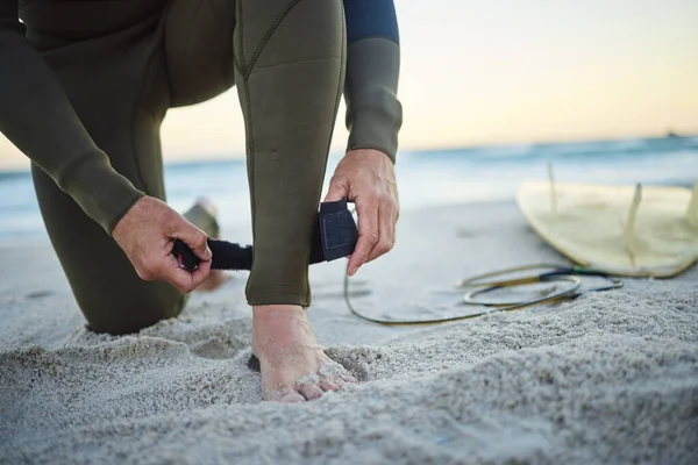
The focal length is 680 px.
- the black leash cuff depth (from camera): 94.4cm
